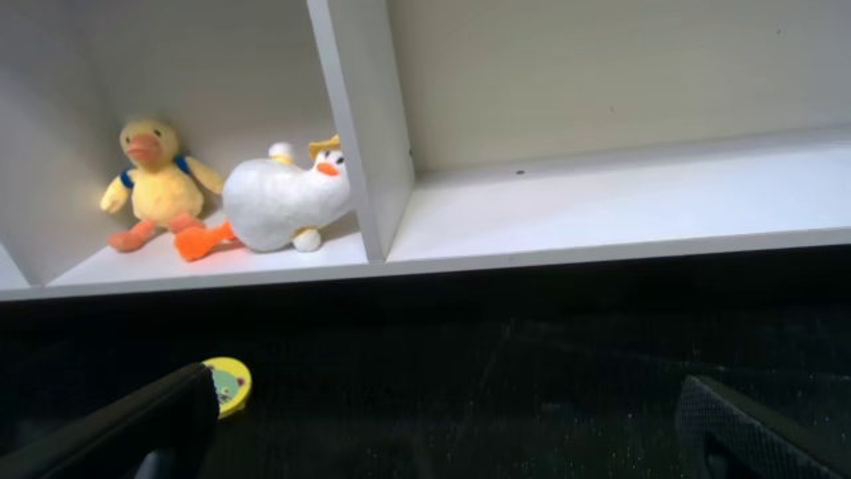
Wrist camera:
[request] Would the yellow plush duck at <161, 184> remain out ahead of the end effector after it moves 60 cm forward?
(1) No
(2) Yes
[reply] (1) No
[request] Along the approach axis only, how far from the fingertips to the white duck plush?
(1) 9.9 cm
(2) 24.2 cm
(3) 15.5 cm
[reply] (2) 24.2 cm
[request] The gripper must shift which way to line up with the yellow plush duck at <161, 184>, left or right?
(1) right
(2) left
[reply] (2) left
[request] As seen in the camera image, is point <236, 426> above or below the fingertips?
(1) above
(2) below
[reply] (2) below
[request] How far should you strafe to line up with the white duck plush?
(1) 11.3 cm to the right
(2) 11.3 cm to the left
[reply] (2) 11.3 cm to the left
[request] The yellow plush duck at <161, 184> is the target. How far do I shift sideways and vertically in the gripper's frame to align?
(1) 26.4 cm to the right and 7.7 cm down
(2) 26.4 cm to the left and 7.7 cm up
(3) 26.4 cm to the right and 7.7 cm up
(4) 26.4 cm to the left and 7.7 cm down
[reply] (4) 26.4 cm to the left and 7.7 cm down
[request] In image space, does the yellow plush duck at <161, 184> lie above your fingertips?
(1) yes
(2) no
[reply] (1) yes
